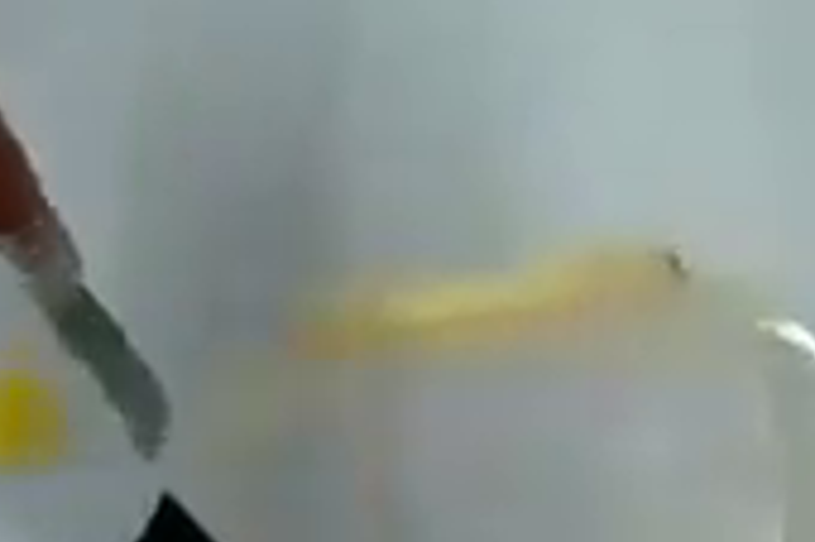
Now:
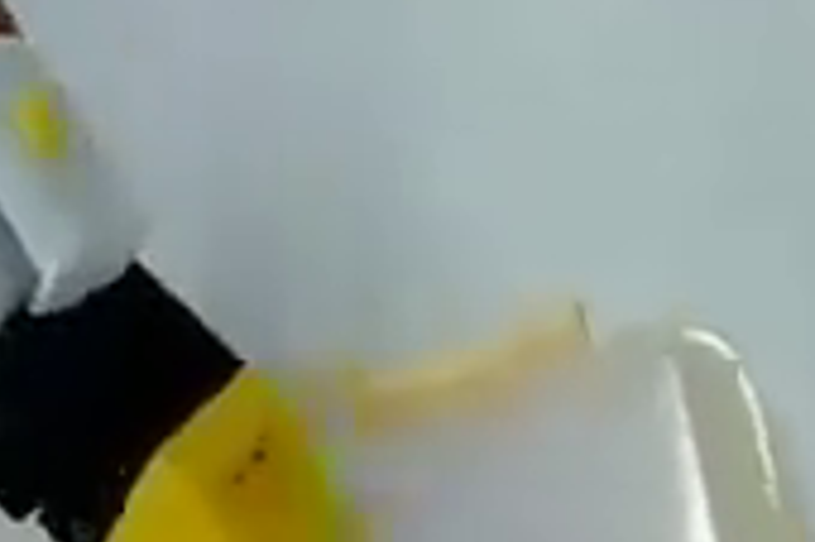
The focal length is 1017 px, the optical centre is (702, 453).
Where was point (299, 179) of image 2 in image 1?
out of view
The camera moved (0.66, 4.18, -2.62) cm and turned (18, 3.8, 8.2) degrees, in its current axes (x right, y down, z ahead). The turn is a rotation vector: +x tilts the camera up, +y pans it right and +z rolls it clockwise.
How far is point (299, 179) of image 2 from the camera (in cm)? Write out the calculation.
Match in image 1: out of view, so can't triangulate
Depth by eye ≈ 30.2 cm
